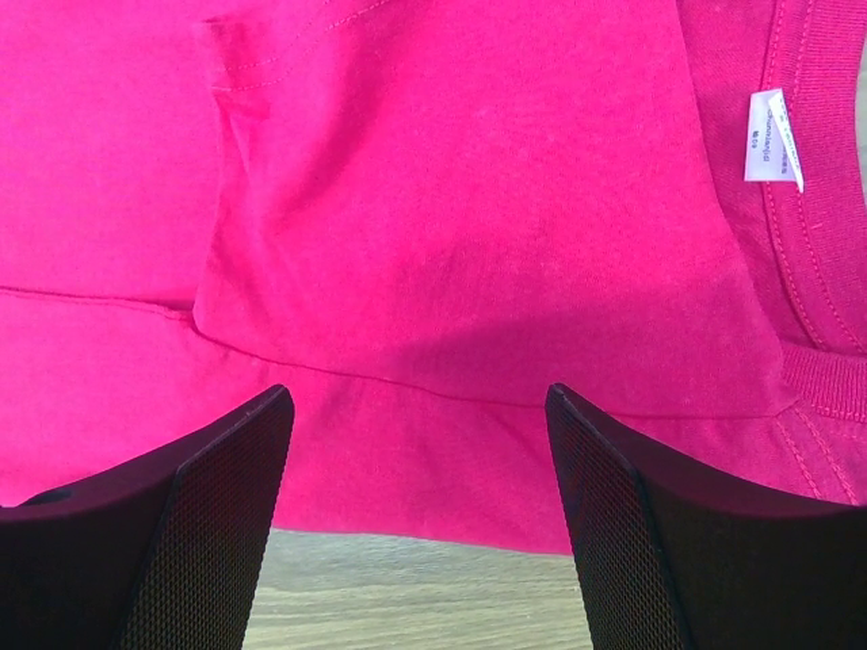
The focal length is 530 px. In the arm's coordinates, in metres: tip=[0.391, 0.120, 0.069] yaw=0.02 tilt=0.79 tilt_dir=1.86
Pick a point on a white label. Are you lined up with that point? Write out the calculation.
White label: pixel (772, 152)
Where the gripper would land if lowered vertically: (454, 367)
Error right in the picture ~ 0.096 m
Error up in the picture ~ 0.068 m
Picture right, in the arm's axes = (cos(yaw), sin(yaw)) = (cos(0.02), sin(0.02)) = (1.000, 0.020)
Picture up, in the arm's axes = (-sin(yaw), cos(yaw)) = (-0.020, 1.000)
Move = error right * picture right + error up * picture up = 0.096 * (1.000, 0.020) + 0.068 * (-0.020, 1.000) = (0.095, 0.070) m
Goal = tip + move = (0.391, 0.120) + (0.095, 0.070) = (0.486, 0.190) m
Length of the move = sqrt(0.095**2 + 0.070**2) = 0.118 m
Lined up (within 0.02 m)? 0.118 >= 0.02, so no
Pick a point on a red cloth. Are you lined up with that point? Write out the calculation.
Red cloth: pixel (480, 203)
Where the gripper would land if lowered vertically: (454, 367)
Error right in the picture ~ 0.009 m
Error up in the picture ~ 0.058 m
Picture right, in the arm's axes = (cos(yaw), sin(yaw)) = (cos(0.02), sin(0.02)) = (1.000, 0.020)
Picture up, in the arm's axes = (-sin(yaw), cos(yaw)) = (-0.020, 1.000)
Move = error right * picture right + error up * picture up = 0.009 * (1.000, 0.020) + 0.058 * (-0.020, 1.000) = (0.008, 0.058) m
Goal = tip + move = (0.391, 0.120) + (0.008, 0.058) = (0.399, 0.178) m
Length of the move = sqrt(0.008**2 + 0.058**2) = 0.059 m
Lined up (within 0.02 m)? 0.059 >= 0.02, so no
